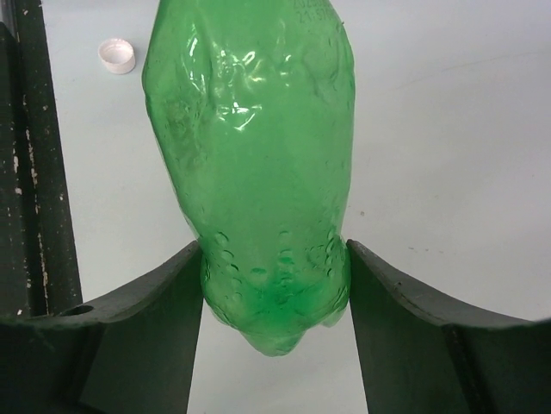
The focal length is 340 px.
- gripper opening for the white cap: 0.033m
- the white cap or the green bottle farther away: the white cap
